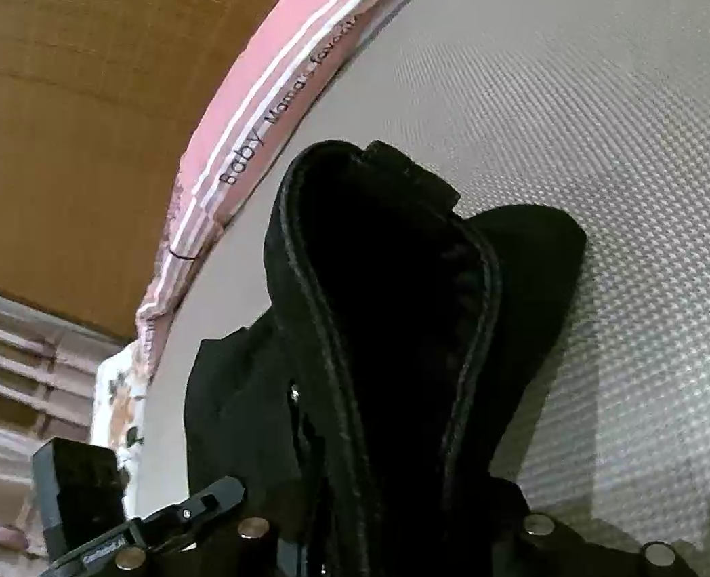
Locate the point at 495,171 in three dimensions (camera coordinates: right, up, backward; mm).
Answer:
(58, 51, -166)

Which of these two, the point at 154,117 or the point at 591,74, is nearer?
the point at 591,74

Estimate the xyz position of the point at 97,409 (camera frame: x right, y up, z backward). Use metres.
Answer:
(-0.765, -0.323, -1.029)

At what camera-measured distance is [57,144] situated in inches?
25.96

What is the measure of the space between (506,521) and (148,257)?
1077 mm

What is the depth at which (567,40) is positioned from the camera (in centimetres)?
15.7

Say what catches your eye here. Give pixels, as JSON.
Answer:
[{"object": "brown wooden headboard", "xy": [55, 51]}]

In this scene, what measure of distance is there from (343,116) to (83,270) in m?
0.976

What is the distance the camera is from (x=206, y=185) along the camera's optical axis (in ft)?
1.792

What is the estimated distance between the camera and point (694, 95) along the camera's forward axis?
95 millimetres

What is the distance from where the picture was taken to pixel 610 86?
127 mm

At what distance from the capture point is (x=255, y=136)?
485 millimetres

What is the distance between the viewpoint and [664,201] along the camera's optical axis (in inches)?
3.79

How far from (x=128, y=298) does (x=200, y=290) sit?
2.081 feet

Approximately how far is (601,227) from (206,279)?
60.4cm

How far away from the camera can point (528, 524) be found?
0.225 feet

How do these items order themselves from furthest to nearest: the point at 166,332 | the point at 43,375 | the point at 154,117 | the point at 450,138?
the point at 43,375 → the point at 166,332 → the point at 154,117 → the point at 450,138

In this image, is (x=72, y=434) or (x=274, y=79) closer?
(x=274, y=79)
